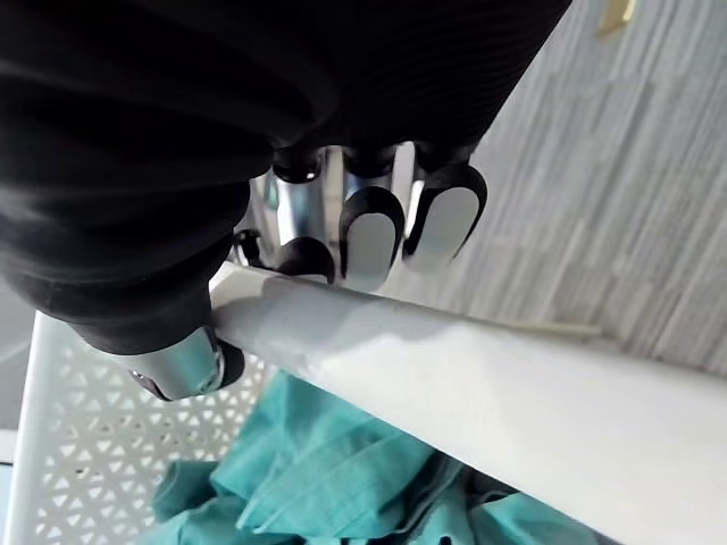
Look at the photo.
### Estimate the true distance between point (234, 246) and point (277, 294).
Best guess: 0.029m.

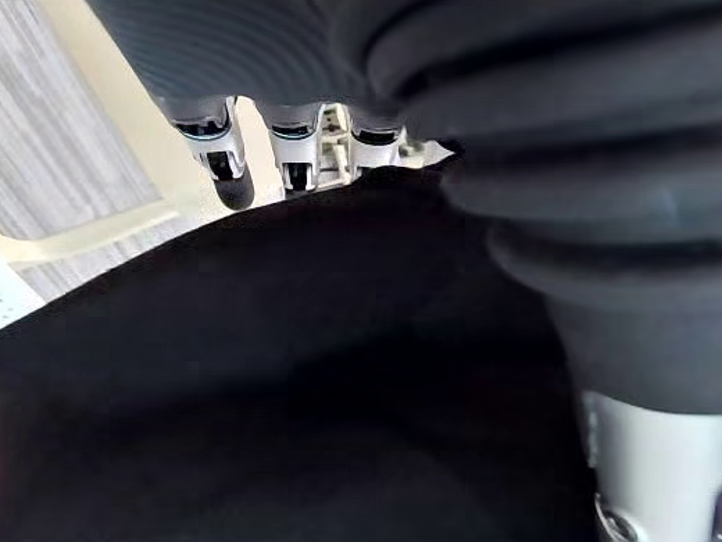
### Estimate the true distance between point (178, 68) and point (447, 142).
Best guess: 0.063m.

